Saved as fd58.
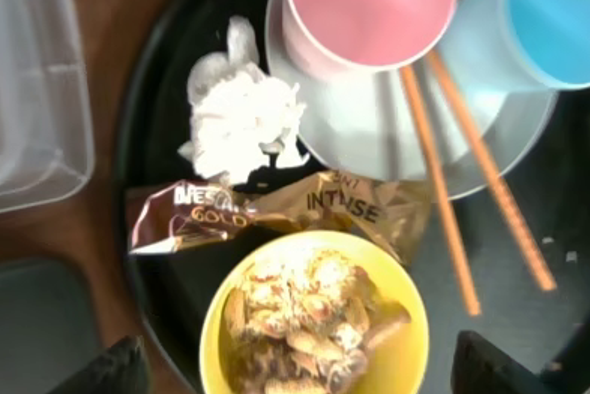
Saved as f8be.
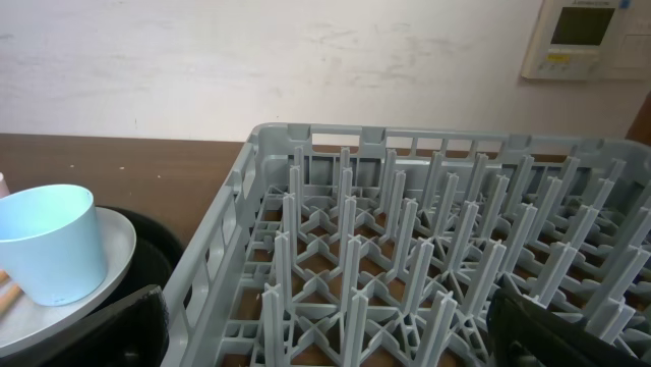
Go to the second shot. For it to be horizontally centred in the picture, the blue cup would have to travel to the right.
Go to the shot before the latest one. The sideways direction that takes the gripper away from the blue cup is left.
